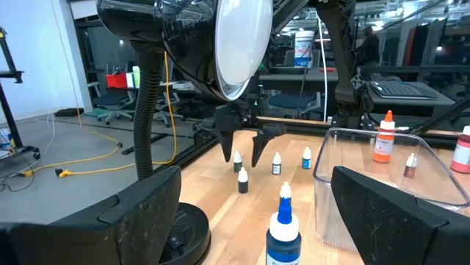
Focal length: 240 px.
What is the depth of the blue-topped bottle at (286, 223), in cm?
22.3
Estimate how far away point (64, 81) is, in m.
3.272
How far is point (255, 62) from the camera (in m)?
0.220
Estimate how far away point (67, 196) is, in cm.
139.3
